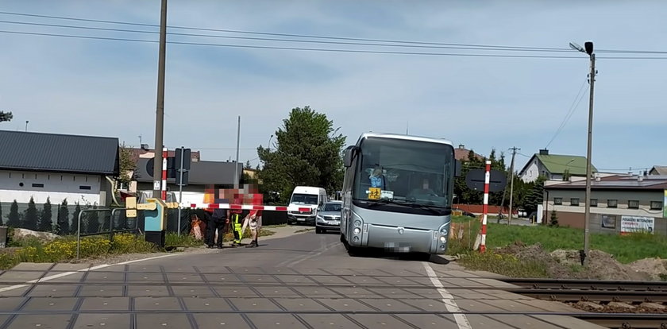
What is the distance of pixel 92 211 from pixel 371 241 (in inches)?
254

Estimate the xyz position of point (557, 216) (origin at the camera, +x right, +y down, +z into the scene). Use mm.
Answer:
(25151, 5831, 75375)

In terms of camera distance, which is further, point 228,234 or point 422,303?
point 228,234

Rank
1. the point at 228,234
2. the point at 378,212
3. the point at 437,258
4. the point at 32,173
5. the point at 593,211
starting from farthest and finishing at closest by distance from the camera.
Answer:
the point at 593,211 → the point at 32,173 → the point at 228,234 → the point at 437,258 → the point at 378,212

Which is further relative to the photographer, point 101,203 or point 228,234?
point 101,203

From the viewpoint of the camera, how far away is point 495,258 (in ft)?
55.4

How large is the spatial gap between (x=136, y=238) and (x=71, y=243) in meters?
2.70

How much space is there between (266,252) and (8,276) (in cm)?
773

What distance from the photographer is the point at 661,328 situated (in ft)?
34.4

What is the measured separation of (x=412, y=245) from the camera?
16328 mm

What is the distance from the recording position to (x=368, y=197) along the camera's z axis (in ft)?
53.2

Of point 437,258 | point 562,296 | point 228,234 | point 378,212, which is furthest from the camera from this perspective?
point 228,234

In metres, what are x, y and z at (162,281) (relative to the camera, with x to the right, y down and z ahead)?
(-2.71, 1.85, 10.63)

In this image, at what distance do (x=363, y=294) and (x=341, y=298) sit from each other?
25.5 inches

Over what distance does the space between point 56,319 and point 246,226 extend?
19214mm

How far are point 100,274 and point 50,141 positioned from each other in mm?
33741

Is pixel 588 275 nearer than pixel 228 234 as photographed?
Yes

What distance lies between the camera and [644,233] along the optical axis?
47531 mm

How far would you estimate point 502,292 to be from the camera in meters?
12.2

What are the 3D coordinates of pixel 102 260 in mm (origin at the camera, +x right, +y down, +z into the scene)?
(-4627, 1913, 13438)

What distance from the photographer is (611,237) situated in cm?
4712

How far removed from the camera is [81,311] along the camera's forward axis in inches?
311

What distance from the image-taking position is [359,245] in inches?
647
